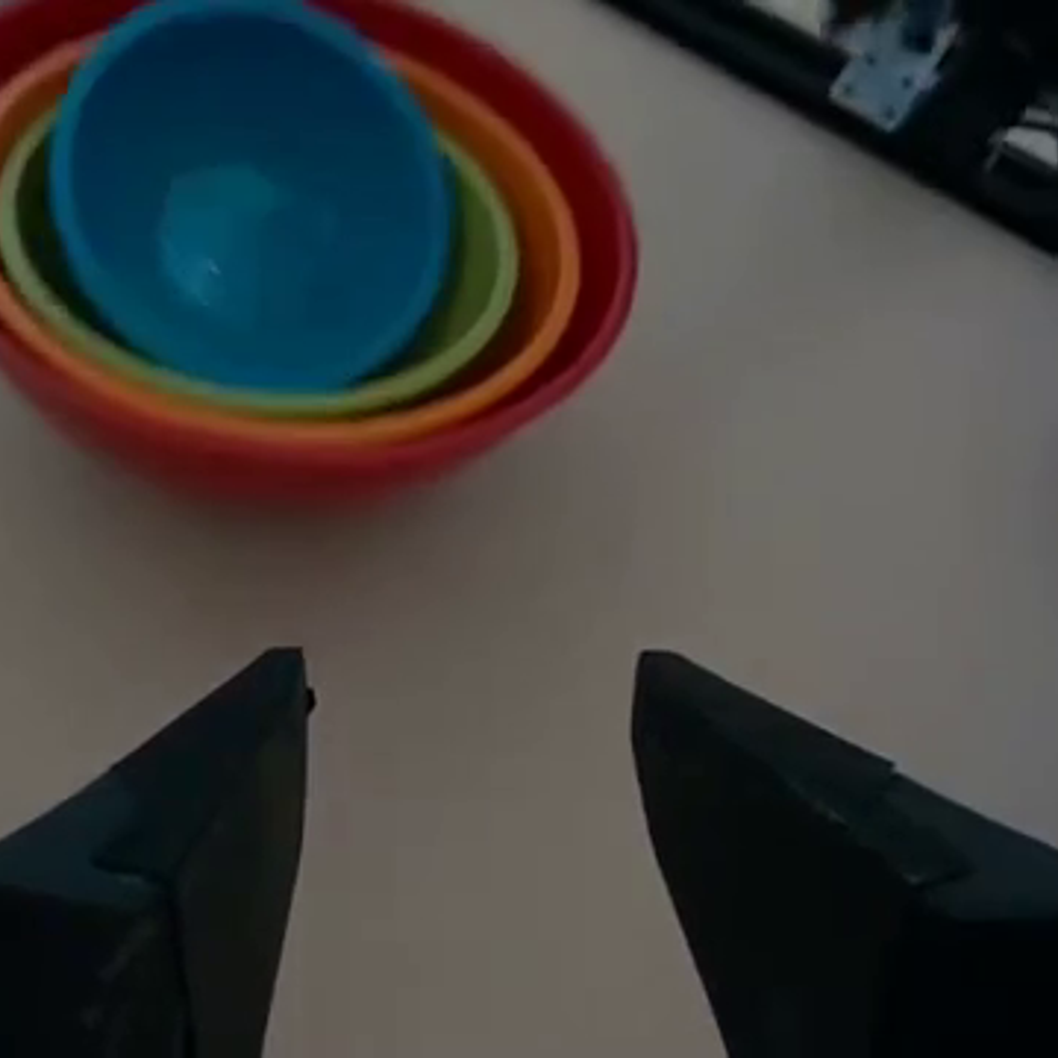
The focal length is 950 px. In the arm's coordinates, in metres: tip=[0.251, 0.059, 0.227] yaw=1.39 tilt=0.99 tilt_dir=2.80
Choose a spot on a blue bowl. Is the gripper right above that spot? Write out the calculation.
Blue bowl: at (242, 195)
Where the gripper would land: (266, 1027)
Error right in the image ≈ -0.045 m
Error up in the image ≈ 0.306 m
Image right, in the arm's axes = (cos(yaw), sin(yaw)) = (cos(1.39), sin(1.39)) = (0.180, 0.984)
Image up, in the arm's axes = (-sin(yaw), cos(yaw)) = (-0.984, 0.180)
Move = error right · image right + error up · image up = -0.045 · (0.180, 0.984) + 0.306 · (-0.984, 0.180) = (-0.309, 0.011) m
New position = tip + move = (0.251, 0.059) + (-0.309, 0.011) = (-0.058, 0.070) m
Distance to move = √((-0.309)² + 0.011²) = 0.309 m
Lined up (within 0.02 m)? 0.309 ≥ 0.02, so no
